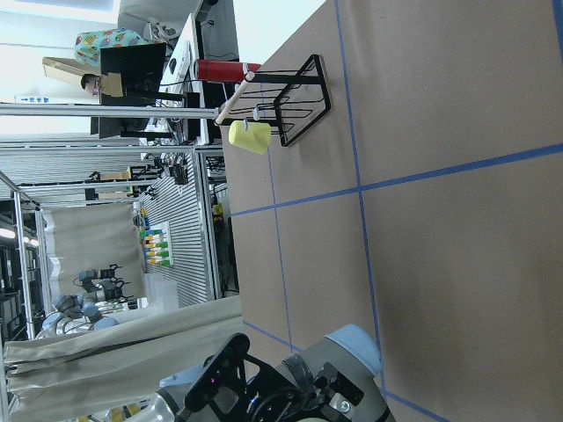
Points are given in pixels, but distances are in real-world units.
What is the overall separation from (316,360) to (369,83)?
496 mm

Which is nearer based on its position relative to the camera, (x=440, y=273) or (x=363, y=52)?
(x=440, y=273)

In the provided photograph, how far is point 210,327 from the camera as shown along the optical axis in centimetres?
195.8

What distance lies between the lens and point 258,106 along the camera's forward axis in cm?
84.0

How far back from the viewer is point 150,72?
7.205 ft

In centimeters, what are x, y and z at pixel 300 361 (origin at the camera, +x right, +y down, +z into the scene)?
(2.4, 19.6, 52.1)

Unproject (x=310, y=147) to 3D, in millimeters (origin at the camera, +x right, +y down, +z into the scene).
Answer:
(69, -147, 954)

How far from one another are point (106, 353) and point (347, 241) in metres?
1.46

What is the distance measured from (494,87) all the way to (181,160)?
1.90 m

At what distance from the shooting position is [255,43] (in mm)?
1364

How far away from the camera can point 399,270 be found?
28.32 inches

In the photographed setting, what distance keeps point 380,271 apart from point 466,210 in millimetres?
234

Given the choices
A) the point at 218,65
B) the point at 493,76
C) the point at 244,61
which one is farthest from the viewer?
the point at 244,61

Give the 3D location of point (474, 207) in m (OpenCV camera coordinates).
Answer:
(0.271, -0.004, 0.569)

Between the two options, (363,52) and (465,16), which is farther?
(363,52)

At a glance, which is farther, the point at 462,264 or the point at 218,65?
the point at 218,65

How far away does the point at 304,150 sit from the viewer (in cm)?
98.5

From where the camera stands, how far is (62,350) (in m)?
1.74

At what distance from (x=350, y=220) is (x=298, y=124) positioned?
0.29 m

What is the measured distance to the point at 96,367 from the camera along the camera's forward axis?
5.905 ft

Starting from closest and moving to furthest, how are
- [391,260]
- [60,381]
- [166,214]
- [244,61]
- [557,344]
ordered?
[557,344] → [391,260] → [244,61] → [60,381] → [166,214]

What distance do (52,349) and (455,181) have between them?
1799 millimetres

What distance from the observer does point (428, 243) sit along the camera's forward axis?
0.65 m
